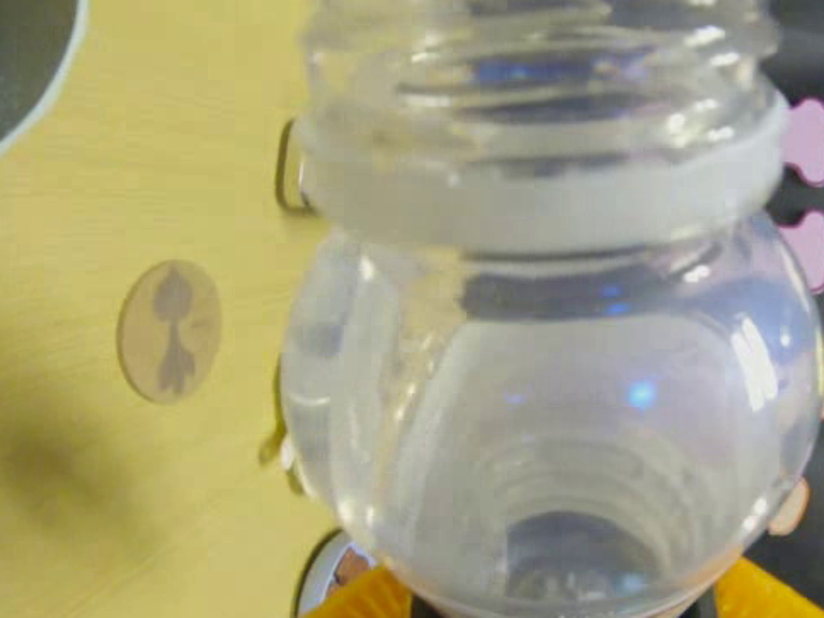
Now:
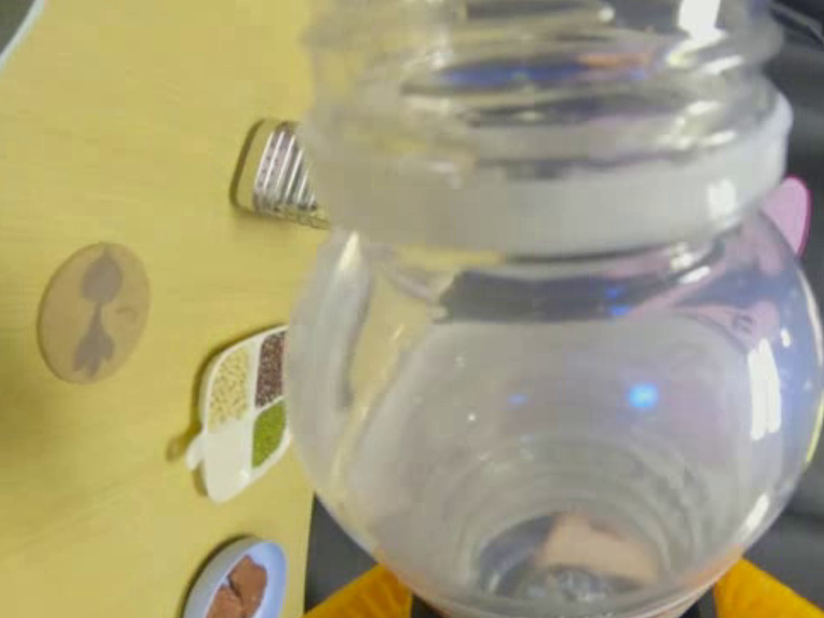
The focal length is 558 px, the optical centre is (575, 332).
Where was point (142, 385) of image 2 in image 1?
[226, 395]
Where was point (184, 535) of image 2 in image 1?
[288, 536]
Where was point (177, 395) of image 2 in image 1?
[261, 400]
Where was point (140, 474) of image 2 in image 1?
[237, 481]
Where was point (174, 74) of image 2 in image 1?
[199, 89]
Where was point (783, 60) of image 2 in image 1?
out of view
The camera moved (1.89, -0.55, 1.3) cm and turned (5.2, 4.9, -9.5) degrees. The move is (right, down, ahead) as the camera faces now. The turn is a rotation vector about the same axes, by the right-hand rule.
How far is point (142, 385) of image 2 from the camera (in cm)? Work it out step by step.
Match in image 1: (226, 395)
Lens distortion: too large to triangulate
Depth by eye ≈ 27.7 cm
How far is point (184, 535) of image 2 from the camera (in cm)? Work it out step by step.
Match in image 1: (288, 536)
Lens distortion: too large to triangulate
Depth by eye ≈ 33.4 cm
